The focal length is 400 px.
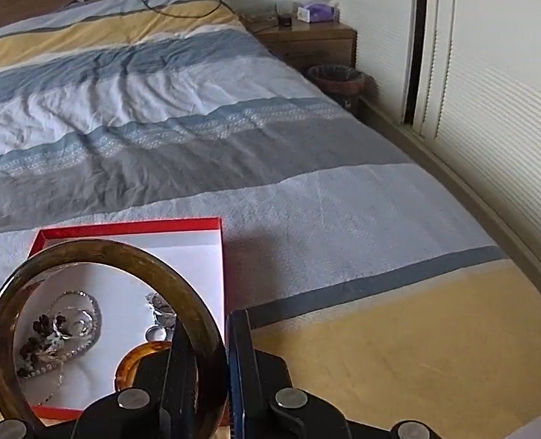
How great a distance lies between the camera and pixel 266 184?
1.655ft

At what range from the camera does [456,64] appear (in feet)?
3.68

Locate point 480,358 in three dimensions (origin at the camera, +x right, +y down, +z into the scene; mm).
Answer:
(195, 123, 309)

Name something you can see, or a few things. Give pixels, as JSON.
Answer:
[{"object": "thick dark brown bangle", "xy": [98, 257]}]

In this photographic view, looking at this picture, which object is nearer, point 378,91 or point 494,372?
point 494,372

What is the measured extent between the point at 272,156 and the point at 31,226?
13.43 inches

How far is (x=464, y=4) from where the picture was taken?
0.99 m

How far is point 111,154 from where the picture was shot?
1.873ft

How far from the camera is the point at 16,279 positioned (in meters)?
0.10

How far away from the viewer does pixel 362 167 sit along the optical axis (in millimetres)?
534

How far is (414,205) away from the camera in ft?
1.55

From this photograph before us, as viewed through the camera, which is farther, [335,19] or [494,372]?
[335,19]

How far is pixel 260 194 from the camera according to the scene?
48.5cm

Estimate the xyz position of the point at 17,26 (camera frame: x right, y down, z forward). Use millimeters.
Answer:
(-962, -775, 1191)

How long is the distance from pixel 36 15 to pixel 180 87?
119.9 centimetres

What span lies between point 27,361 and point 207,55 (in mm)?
910

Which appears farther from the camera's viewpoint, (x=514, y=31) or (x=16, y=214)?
(x=514, y=31)

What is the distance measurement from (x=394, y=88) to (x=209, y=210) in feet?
4.23
